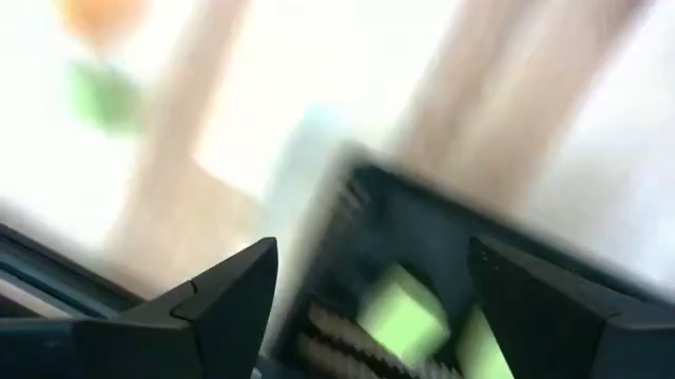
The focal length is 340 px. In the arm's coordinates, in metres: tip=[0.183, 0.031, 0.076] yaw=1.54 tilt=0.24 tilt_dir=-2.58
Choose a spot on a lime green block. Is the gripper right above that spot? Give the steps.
Lime green block: pixel (402, 317)
Where the gripper would land: (380, 201)
Offset right in the picture ≈ 0.014 m
Offset up in the picture ≈ -0.057 m
Picture right, in the arm's axes = (cos(yaw), sin(yaw)) = (cos(1.54), sin(1.54)) = (0.031, 1.000)
Picture up, in the arm's axes = (-sin(yaw), cos(yaw)) = (-1.000, 0.031)
Move = offset right × picture right + offset up × picture up = 0.014 × (0.031, 1.000) + (-0.057) × (-1.000, 0.031) = (0.057, 0.012) m
Target = tip + move = (0.183, 0.031) + (0.057, 0.012) = (0.240, 0.043) m
Distance to move = √(0.057² + 0.012²) = 0.058 m
Lined up (within 0.02 m)? 0.058 ≥ 0.02, so no
